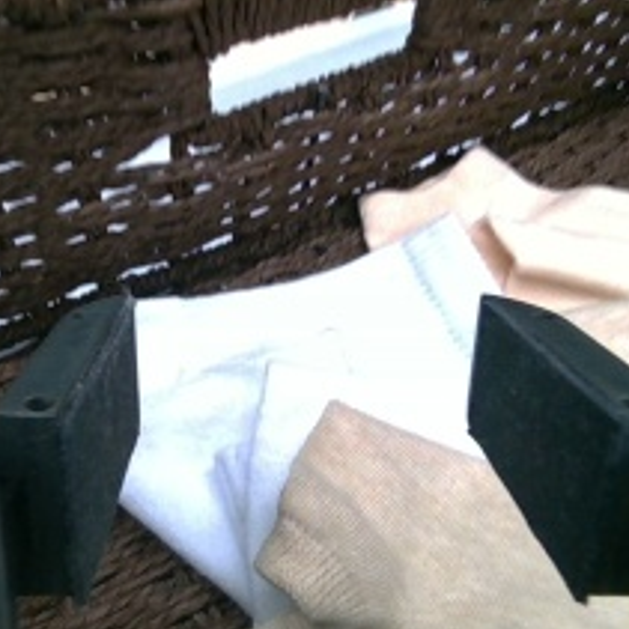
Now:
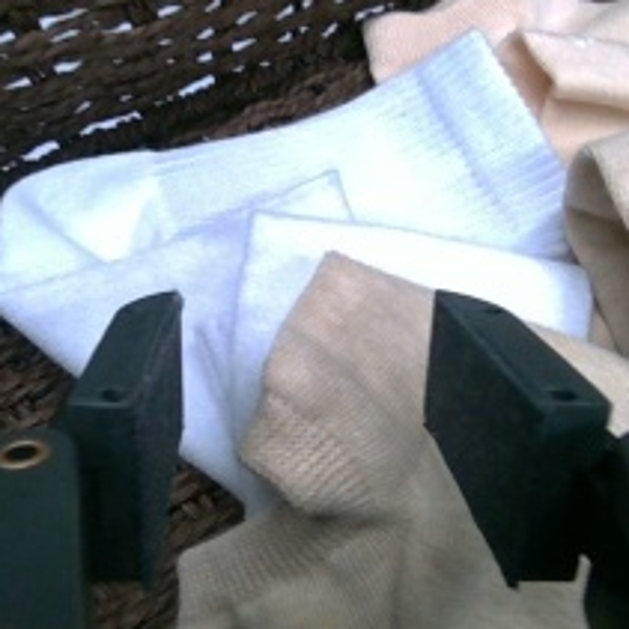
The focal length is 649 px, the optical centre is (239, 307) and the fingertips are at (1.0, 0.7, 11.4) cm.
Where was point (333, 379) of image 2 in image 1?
[336, 506]
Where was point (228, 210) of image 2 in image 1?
[243, 353]
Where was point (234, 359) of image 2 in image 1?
[249, 484]
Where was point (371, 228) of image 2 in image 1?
[366, 379]
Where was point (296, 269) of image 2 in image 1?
[305, 413]
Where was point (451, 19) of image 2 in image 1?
[432, 199]
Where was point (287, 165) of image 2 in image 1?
[295, 316]
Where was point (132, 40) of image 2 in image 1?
[172, 210]
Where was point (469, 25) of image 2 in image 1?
[447, 205]
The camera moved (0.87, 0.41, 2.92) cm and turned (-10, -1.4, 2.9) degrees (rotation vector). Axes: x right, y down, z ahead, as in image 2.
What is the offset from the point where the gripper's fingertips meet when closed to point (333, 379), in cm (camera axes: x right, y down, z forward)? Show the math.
In image 1: (336, 506)
Lens distortion: small
Without the rotation = (336, 506) rotated by (10, 1.4, -2.9) degrees = (355, 382)
Parallax in x = 355 - 333 = 22 px
Pixels from centre = 355 - 239 = 116 px
Depth = (focal length * move right - pixels from centre * move ahead) / parallax = (649 * 0.87 - 116 * 2.92) / 22 = (564.63 - 338.72) / 22 = 225.91 / 22 = 10.3 cm
Right of the camera = (x - centre x) * depth / focal length = (333 - 239) * 10.3 / 649 = 1.5 cm
Down from the camera = (y - centre y) * depth / focal length = (379 - 307) * 10.3 / 649 = 1.1 cm
Offset = (right, down, depth) - fingertips = (1.5, 1.1, 10.3) - (1.0, 0.7, 11.4) = (0.5, 0.4, -1.1) cm
Between the fingers? yes
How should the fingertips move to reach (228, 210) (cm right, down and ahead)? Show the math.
In image 1: (243, 353)
Lens distortion: small
Without the rotation = (243, 353) rotated by (10, 1.4, -2.9) degrees = (258, 239)
Parallax in x = 258 - 228 = 30 px
Pixels from centre = 258 - 239 = 19 px
Depth = (focal length * move right - pixels from centre * move ahead) / parallax = (649 * 0.87 - 19 * 2.92) / 30 = (564.63 - 55.48) / 30 = 509.15 / 30 = 17.0 cm
Right of the camera = (x - centre x) * depth / focal length = (228 - 239) * 17.0 / 649 = -0.3 cm
Down from the camera = (y - centre y) * depth / focal length = (210 - 307) * 17.0 / 649 = -2.5 cm
Offset = (right, down, depth) - fingertips = (-0.3, -2.5, 17.0) - (1.0, 0.7, 11.4) = (-1.3, -3.2, 5.6) cm
Between the fingers? no
